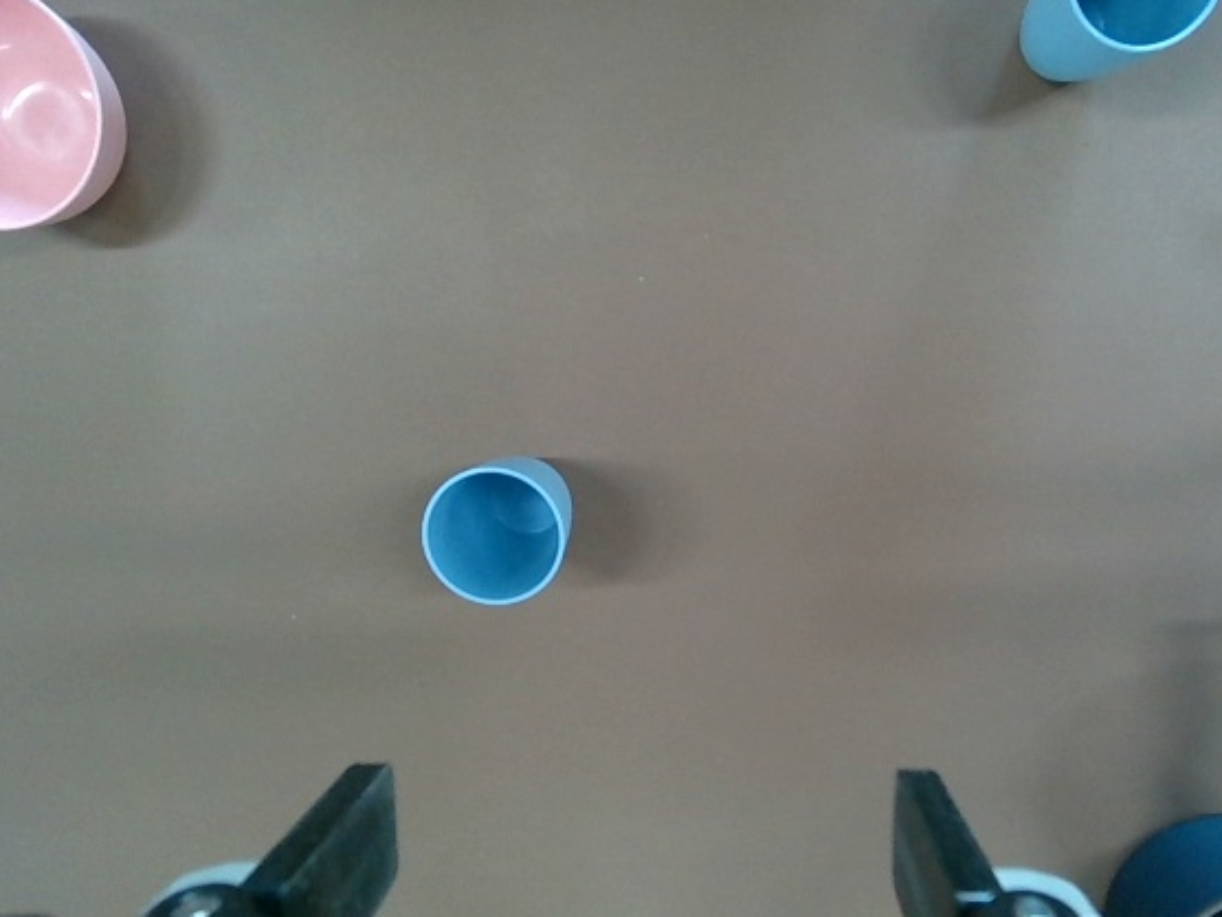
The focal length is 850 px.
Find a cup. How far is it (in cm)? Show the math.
Location: (1106, 9)
Edge pixels: (1025, 15), (1207, 15)
Span in the image = 1207 - 1025 = 182 px
Real span ≈ 9.9 cm
Depth = focal length × real span / span in the image = 850 × 9.9 / 182 = 46.2 cm
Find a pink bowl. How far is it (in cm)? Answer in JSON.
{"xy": [60, 104], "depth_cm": 51.9}
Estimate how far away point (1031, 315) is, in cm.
54.4
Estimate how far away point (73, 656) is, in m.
0.597
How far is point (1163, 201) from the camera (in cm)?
53.0
